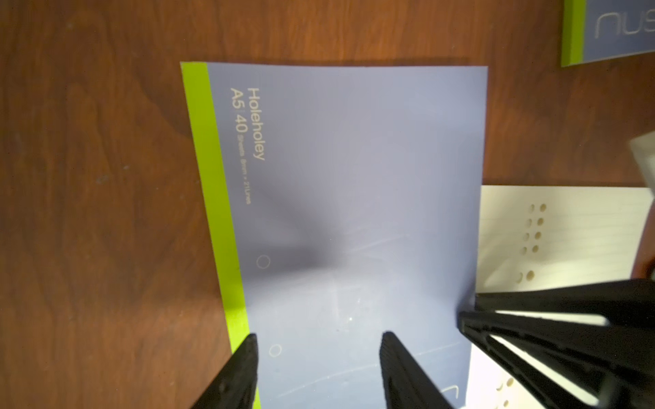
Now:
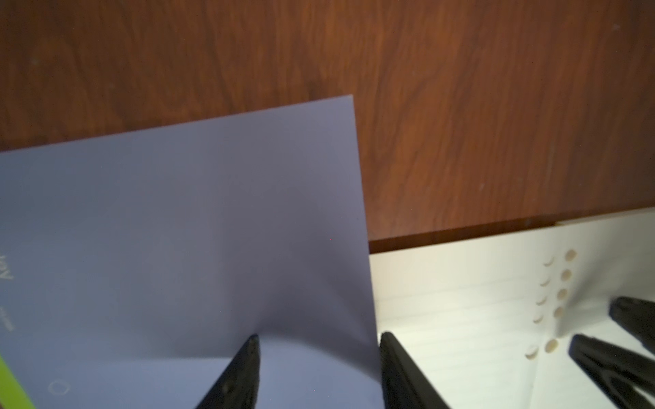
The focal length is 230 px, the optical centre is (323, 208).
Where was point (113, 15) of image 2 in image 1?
out of view
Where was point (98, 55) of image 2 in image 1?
[124, 24]
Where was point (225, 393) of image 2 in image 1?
on the gripper
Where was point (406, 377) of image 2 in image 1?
on the gripper
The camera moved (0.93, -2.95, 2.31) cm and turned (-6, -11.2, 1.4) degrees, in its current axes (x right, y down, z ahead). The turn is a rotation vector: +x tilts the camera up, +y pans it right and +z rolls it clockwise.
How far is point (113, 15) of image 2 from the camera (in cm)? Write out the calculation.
Match in image 1: out of view, so can't triangulate
Depth by eye ≈ 6.8 cm
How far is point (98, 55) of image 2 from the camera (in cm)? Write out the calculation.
Match in image 1: (124, 24)
Lens distortion: small, but non-square pixels can throw off triangulation
Depth by eye ≈ 7.0 cm
